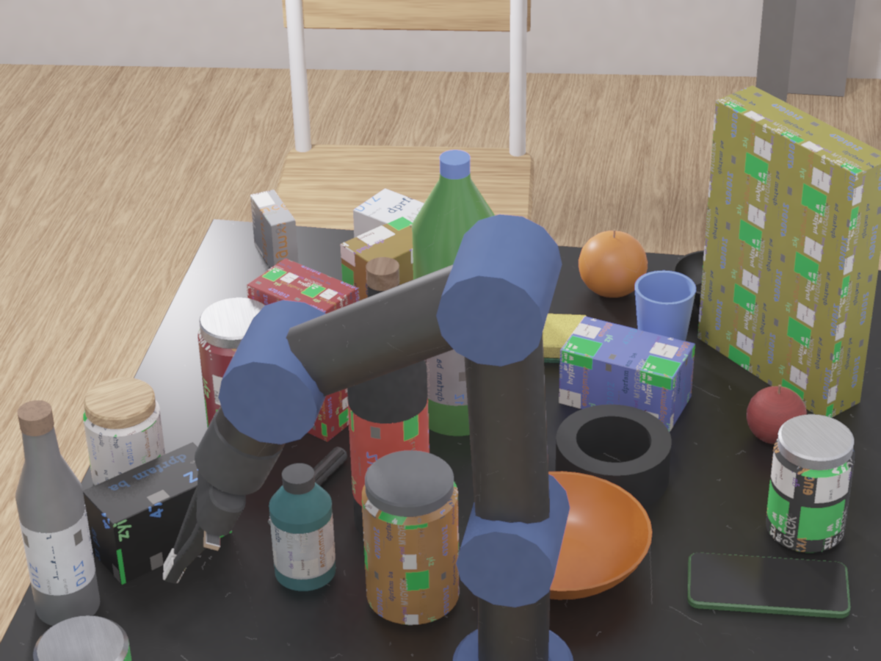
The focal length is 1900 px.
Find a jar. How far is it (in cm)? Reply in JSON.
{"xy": [810, 483], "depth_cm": 179.1}
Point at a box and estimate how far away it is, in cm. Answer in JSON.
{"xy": [626, 369], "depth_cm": 198.4}
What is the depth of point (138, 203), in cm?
412.6
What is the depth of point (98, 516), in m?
1.808
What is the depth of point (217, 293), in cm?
223.5
